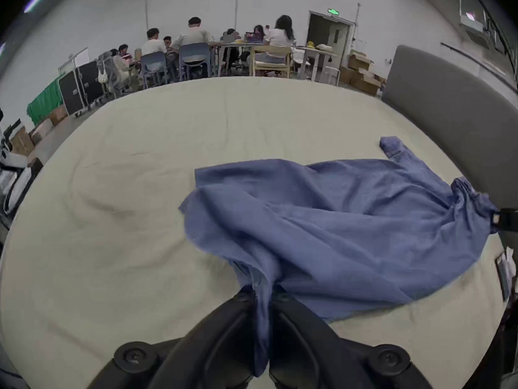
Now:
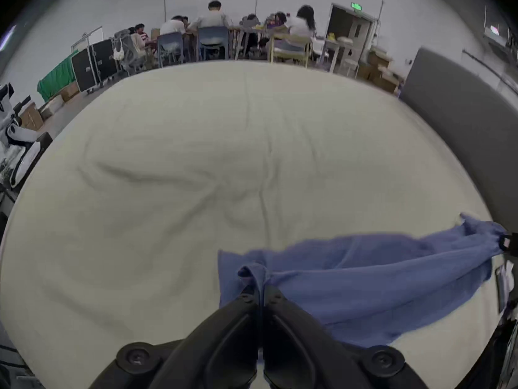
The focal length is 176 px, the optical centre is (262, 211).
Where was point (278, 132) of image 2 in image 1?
[258, 148]
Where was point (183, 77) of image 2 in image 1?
[165, 97]
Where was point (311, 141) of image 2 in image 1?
[292, 154]
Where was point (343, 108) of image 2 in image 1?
[325, 116]
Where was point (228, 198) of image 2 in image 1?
hidden
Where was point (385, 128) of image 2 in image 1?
[368, 131]
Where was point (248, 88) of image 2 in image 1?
[228, 105]
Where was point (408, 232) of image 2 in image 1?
moved
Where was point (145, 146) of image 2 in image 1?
[128, 172]
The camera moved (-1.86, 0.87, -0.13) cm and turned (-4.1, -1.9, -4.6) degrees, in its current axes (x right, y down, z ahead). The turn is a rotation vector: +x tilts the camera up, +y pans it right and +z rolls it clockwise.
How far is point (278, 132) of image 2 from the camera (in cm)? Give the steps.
Same point in image 1: (258, 148)
Lens distortion: too large to triangulate
Depth by eye: about 33.7 cm
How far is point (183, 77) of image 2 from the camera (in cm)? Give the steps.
Same point in image 1: (165, 97)
Lens distortion: too large to triangulate
Depth by eye: about 57.2 cm
